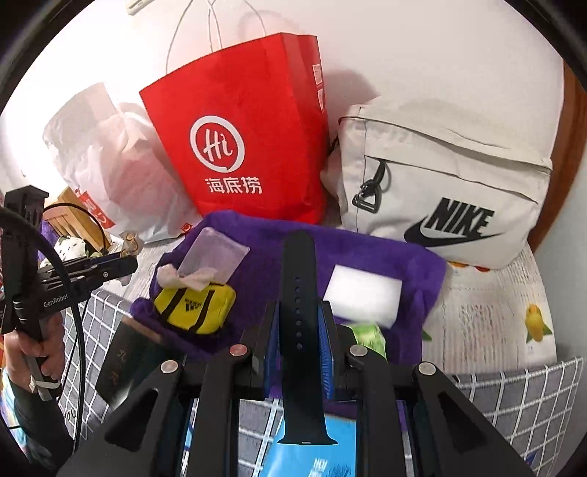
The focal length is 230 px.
What is the distance between the yellow pouch at 196,306 and the white sponge at 361,294, measured point to point? No need to be exact. Answer in a sentence.
The 3D distance between the yellow pouch at 196,306 and the white sponge at 361,294 comes to 195 mm.

What distance separates the beige Nike bag at 440,183 from the camera? No need to be exact. Answer in a sentence.
In this image, the depth of the beige Nike bag at 440,183 is roughly 208 mm.

How far from the camera would you say the black watch strap at 299,264 is? No need to be exact. Answer in a sentence.
Seen from the camera, the black watch strap at 299,264 lies at a depth of 131 mm.

What's the distance to the dark booklet at 128,363 from the camera position? No need to be exact. Answer in a sentence.
The distance from the camera to the dark booklet at 128,363 is 176 mm.

How far from the camera would you say the crumpled tissue at 187,279 is? No need to be exact. Answer in a sentence.
Seen from the camera, the crumpled tissue at 187,279 lies at a depth of 249 mm.

Tell me the distance from the camera to the white sponge at 361,294. No need to be exact. Answer in a sentence.
The distance between the lens and the white sponge at 361,294 is 229 mm.

For my depth test, please say which of the surface at 213,303 and the surface at 299,312 is the farther object. Answer in a sentence.
Between the surface at 213,303 and the surface at 299,312, the one lying at greater depth is the surface at 213,303.

